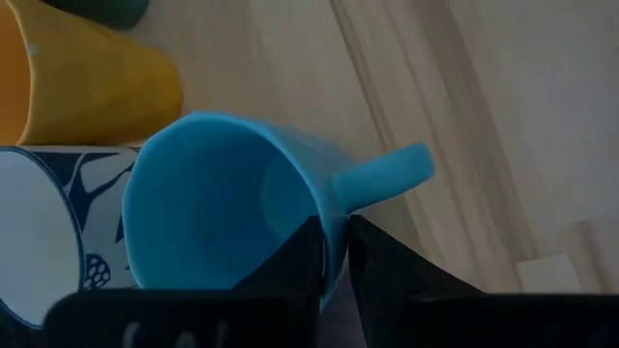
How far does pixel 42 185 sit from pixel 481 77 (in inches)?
12.58

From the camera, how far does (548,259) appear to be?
0.278 m

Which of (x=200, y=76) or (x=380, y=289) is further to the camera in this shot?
(x=200, y=76)

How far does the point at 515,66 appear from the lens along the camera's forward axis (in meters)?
0.270

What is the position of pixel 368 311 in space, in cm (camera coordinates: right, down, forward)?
(1.5, 3.5, 8.1)

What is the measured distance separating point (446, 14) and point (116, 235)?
1.020 ft

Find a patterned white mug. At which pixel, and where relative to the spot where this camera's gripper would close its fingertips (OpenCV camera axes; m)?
(44, 237), offset (-0.125, 0.007, 0.024)

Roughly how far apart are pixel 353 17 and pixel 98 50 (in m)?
0.235

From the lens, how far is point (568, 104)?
0.847ft

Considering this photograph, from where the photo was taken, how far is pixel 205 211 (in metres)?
0.160

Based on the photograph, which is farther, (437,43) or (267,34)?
(267,34)

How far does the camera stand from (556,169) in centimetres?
26.7

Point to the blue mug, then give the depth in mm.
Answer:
(222, 202), 168 mm

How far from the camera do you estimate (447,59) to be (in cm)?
28.9

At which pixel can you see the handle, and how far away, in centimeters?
(388, 174), 10.4 centimeters

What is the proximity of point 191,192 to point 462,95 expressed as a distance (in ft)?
0.835

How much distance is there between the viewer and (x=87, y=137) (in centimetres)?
17.8

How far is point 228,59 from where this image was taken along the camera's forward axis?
1.059 feet

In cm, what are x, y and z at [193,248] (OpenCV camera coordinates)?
(-5.7, 3.5, 15.2)

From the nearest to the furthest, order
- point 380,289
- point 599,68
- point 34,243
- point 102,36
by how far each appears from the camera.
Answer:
point 380,289 < point 34,243 < point 102,36 < point 599,68
